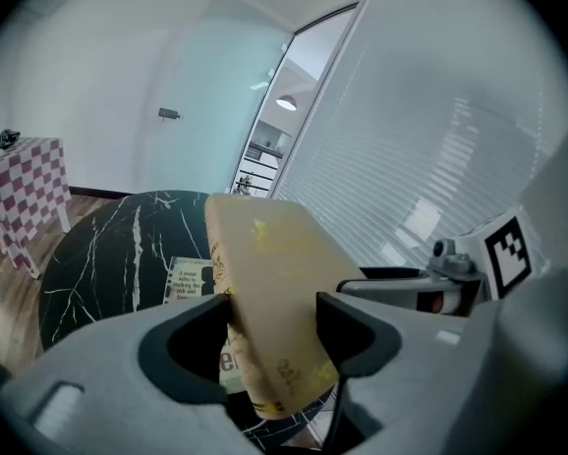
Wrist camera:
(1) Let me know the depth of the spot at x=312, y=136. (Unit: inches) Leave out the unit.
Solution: 26.3
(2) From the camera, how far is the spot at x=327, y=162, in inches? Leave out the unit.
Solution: 23.7
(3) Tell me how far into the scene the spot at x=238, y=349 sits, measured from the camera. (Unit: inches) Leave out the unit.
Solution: 2.9
